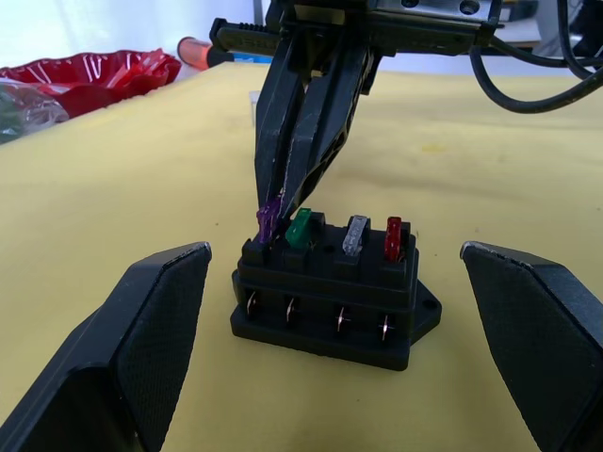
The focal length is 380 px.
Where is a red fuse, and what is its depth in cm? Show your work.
Pixel: (394, 221)
Edges: (392, 217), (392, 261)
Size in the image = 261 - 217 = 44 px
Actual size ~ 1.5 cm
Depth = focal length * actual size / size in the image = 380 * 1.5 / 44 = 13.0 cm
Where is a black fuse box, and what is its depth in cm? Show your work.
Pixel: (318, 300)
Edges: (239, 263), (440, 304)
Size in the image = sqrt((440 - 239)**2 + (304 - 263)**2) = 205 px
Actual size ~ 7.6 cm
Depth = focal length * actual size / size in the image = 380 * 7.6 / 205 = 14.1 cm
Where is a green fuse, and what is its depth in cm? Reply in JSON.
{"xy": [298, 233], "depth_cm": 13.0}
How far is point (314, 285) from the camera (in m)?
0.13
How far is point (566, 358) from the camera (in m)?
0.06
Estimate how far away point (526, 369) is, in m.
0.07
